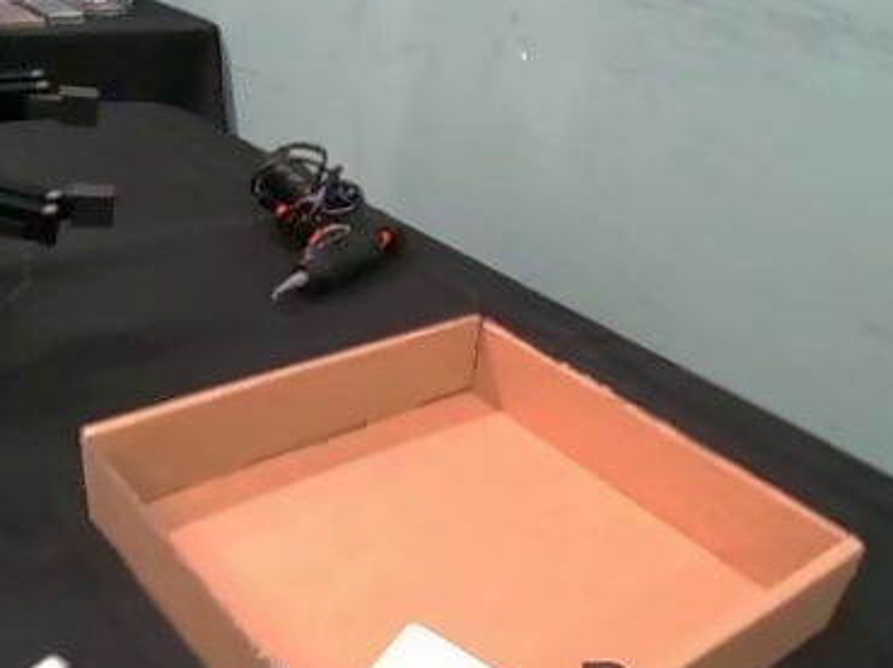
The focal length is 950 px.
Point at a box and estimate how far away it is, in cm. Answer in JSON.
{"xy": [440, 478], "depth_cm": 41.2}
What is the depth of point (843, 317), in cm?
72.6
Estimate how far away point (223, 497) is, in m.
0.385
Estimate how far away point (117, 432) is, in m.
0.356
